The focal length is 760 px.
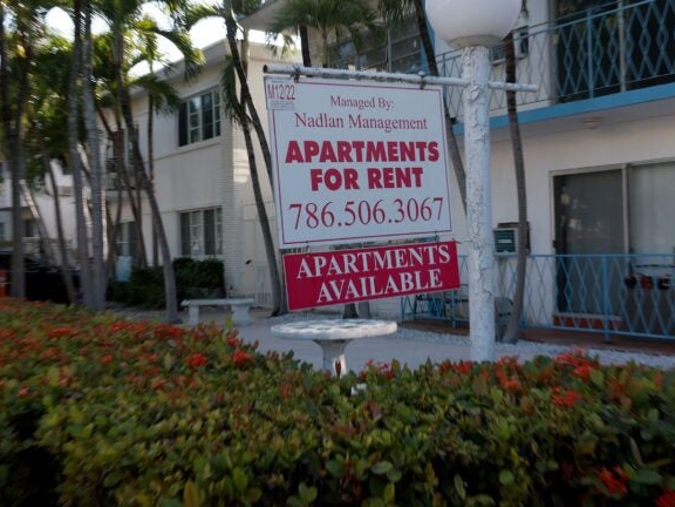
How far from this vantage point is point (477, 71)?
4040 mm

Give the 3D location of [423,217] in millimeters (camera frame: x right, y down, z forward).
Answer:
(436, -181, 3834)

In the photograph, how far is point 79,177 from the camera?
13.3m

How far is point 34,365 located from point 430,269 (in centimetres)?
208

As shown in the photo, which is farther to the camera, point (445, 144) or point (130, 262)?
point (130, 262)

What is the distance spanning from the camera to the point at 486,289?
3.97 meters

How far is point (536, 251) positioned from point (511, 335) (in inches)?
76.9

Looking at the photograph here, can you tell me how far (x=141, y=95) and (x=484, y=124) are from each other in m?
19.7

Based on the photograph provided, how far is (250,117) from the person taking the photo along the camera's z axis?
1614cm

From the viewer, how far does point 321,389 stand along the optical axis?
3.23 m

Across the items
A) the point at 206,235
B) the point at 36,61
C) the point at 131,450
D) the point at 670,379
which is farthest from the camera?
the point at 206,235

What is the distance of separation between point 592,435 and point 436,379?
2.57 ft

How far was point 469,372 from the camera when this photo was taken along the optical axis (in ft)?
11.2

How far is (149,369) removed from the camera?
12.3ft

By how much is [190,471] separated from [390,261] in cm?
164

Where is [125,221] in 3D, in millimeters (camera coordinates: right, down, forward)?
(-6986, -1064, 25189)

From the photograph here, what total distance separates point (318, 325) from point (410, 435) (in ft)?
11.3

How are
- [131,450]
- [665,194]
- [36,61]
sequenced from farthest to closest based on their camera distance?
[36,61] > [665,194] > [131,450]

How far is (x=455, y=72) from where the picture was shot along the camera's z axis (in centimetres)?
1214

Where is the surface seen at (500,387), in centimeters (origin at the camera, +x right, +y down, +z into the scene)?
(67, 55, 311)

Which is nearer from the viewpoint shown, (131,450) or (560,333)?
(131,450)

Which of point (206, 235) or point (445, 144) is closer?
point (445, 144)

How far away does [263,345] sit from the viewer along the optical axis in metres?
11.4
